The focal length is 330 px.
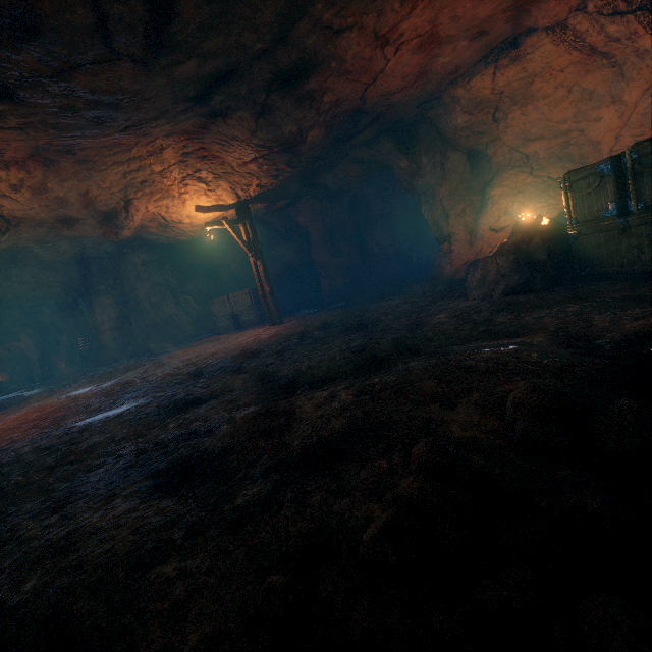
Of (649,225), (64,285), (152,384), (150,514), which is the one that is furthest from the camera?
(64,285)

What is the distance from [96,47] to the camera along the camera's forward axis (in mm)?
3861

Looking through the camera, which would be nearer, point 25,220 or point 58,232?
point 25,220

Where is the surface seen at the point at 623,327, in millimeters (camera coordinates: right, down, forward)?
(2773, 14, 3033)

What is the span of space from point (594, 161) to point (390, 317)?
6.82 meters

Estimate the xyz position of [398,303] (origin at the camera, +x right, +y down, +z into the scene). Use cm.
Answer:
(201, -63, 900)

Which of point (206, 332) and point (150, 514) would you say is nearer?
point (150, 514)

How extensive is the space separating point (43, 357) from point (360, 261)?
72.1ft

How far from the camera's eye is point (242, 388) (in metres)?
4.86

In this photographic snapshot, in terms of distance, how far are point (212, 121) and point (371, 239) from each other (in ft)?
36.7

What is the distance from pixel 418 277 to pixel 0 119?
14.5 meters

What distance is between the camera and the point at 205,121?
281 inches

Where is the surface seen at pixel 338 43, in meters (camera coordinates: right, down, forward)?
(0.21, -4.72, 5.44)

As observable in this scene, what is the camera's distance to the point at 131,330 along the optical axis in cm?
1700

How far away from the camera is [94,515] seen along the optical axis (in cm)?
222

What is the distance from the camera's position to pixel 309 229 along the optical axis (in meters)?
15.3

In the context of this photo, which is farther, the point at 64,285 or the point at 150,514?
the point at 64,285

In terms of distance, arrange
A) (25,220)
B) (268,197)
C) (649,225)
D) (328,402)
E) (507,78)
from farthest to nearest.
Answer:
(268,197)
(25,220)
(507,78)
(649,225)
(328,402)

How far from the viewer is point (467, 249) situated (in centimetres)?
1066

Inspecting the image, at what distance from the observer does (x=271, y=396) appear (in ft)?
13.6

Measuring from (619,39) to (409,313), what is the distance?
6.52 meters

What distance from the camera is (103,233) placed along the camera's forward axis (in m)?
11.4

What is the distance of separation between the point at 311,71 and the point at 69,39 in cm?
376
